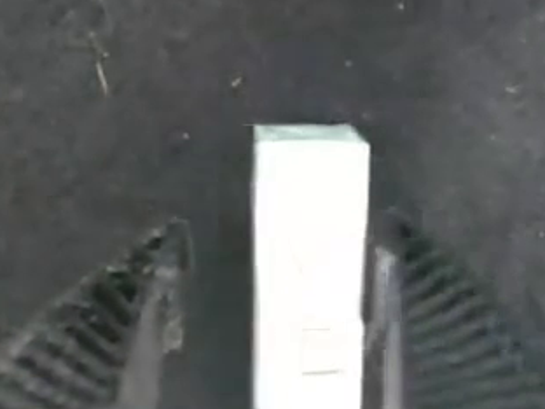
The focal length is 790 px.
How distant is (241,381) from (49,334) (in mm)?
48

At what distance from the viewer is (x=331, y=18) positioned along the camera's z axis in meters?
0.125

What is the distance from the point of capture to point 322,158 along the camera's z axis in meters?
0.117

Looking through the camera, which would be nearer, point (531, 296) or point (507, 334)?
point (507, 334)

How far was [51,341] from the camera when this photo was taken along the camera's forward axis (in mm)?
103

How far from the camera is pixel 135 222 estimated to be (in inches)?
5.26

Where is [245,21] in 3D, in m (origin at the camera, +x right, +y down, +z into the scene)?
(-0.004, -0.029, 0.125)

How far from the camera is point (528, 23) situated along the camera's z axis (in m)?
0.128

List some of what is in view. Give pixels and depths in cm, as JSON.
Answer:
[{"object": "white eraser", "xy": [310, 313], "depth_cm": 12.3}]

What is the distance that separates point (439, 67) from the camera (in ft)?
0.423

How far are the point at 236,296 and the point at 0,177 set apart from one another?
0.146ft

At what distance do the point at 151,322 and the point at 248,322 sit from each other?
0.100 ft

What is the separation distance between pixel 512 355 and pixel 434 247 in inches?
0.92

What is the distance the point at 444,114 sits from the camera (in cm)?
13.1

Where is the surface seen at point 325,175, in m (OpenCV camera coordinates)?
(0.008, -0.004, 0.117)

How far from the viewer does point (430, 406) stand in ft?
0.305
